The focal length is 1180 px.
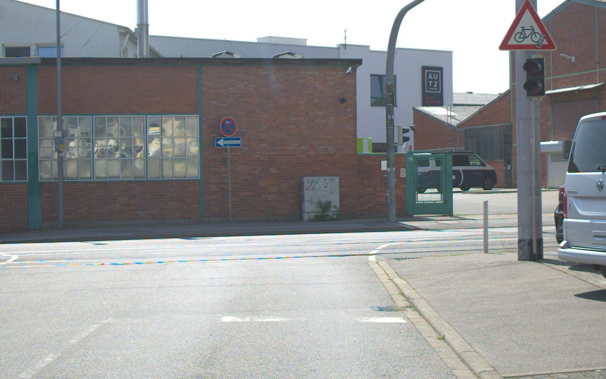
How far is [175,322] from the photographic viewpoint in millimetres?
12077

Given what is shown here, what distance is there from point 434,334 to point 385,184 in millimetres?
26721

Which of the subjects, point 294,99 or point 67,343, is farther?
point 294,99

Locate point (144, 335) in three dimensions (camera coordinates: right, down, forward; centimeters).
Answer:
(-148, 135, 1103)

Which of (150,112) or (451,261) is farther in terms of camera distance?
(150,112)

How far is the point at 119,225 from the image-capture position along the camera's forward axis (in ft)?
117

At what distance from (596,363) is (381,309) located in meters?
4.72

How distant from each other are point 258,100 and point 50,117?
640 cm

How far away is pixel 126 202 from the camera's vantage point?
118ft

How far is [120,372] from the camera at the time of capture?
29.5 feet

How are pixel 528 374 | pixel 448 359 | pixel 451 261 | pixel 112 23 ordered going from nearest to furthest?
pixel 528 374, pixel 448 359, pixel 451 261, pixel 112 23

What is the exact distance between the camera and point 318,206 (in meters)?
36.9

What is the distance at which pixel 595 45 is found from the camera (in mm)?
52997

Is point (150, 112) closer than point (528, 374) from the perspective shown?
No

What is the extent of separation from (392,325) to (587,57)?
44.3 m

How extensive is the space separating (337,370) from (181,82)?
27941 mm

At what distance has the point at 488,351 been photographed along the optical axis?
9.82 meters

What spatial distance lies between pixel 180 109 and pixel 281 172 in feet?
12.2

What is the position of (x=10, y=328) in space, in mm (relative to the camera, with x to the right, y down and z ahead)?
(-2920, 1373, 11801)

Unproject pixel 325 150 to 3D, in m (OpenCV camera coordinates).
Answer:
(0.71, -1.23, 37.37)

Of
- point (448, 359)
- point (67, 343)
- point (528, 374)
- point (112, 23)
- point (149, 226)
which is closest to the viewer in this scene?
point (528, 374)

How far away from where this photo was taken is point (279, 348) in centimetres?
1013

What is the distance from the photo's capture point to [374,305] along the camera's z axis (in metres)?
13.8
